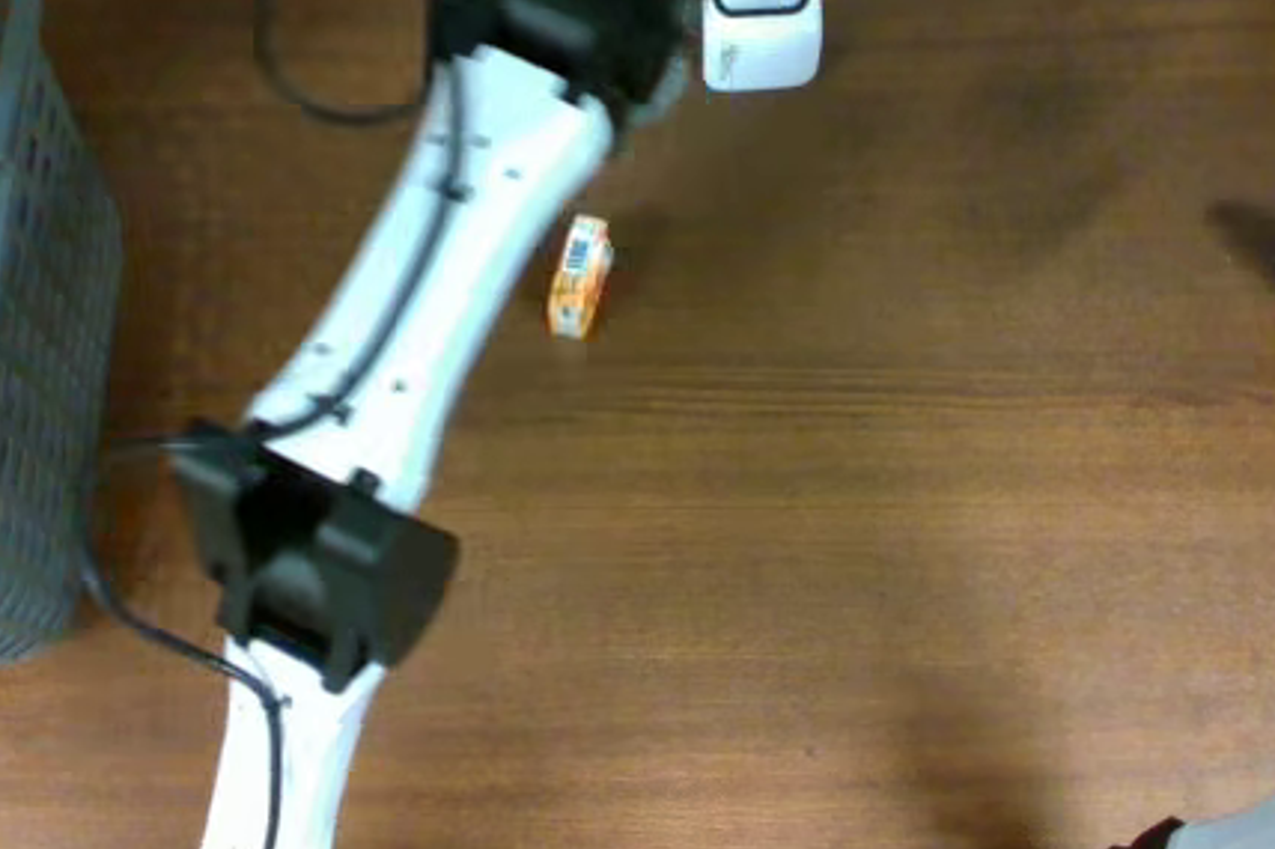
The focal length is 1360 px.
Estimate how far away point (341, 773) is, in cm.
63.7
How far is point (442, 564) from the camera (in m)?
0.553
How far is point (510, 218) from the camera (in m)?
0.520
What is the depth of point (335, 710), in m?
0.578
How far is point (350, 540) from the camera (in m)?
0.491
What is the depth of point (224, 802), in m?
0.627
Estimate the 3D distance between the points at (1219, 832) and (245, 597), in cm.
46.8
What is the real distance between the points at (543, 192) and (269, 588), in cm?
19.8
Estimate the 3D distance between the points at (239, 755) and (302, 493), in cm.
13.7
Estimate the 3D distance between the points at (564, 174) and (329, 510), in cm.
16.9
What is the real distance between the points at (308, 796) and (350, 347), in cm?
22.8
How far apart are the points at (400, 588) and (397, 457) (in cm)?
5.2
